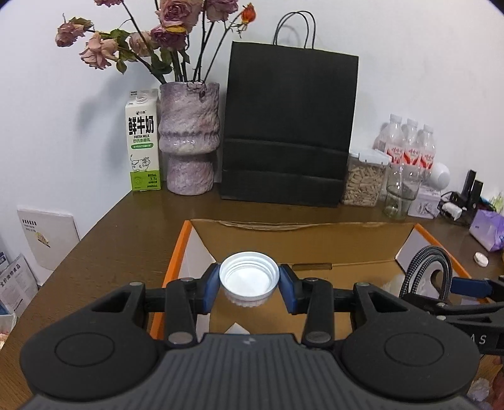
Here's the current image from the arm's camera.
Q1. the white cap how wide
A1. 34 mm

